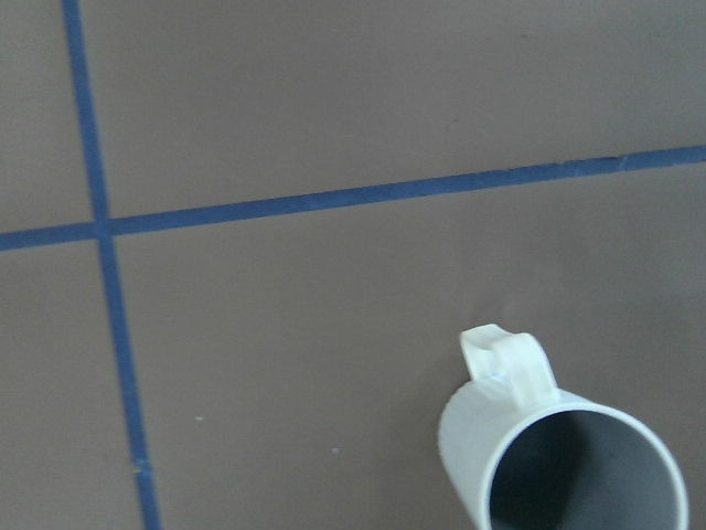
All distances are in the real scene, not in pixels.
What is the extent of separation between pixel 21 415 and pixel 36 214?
0.144m

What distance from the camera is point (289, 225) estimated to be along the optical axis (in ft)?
1.156

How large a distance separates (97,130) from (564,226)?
0.326 metres

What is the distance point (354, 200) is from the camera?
350mm

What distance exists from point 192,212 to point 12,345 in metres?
0.160

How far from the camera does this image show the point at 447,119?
34.7 centimetres

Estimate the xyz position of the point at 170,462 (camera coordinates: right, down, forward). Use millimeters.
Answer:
(-130, 137, 363)

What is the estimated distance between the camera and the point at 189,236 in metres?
0.355

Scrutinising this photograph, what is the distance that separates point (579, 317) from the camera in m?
0.350

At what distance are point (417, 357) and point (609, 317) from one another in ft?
0.437

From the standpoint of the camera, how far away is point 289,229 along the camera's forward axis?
1.156 ft

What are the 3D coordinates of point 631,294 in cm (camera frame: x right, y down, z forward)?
(18.9, 1.8, 34.8)

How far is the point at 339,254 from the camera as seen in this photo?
0.352 m

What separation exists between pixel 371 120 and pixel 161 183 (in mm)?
151

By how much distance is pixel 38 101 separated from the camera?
1.163 feet

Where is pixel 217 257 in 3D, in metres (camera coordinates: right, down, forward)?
(-0.094, -0.007, 0.355)

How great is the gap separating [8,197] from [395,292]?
0.915 ft

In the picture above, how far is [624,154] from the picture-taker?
34.4cm
